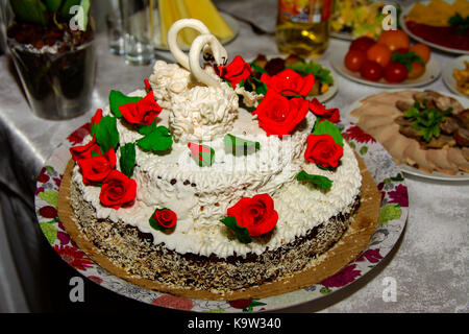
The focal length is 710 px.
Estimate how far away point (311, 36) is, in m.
1.20
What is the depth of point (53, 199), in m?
0.84
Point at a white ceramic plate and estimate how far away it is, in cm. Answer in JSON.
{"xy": [381, 82], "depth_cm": 111.8}
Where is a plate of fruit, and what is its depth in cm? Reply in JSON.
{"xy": [387, 61], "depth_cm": 113.7}
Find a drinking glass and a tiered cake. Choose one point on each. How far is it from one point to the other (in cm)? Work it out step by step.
Drinking glass: at (115, 33), depth ~ 121.7 cm
Tiered cake: at (214, 174), depth ~ 74.9 cm
Difference in the image plane ~ 29.8 cm
Depth difference = 121.7 - 74.9 = 46.8 cm
Total distance = sqrt(difference in the image plane**2 + depth difference**2) = sqrt(29.8**2 + 46.8**2) = 55.5 cm
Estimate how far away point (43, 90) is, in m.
0.99
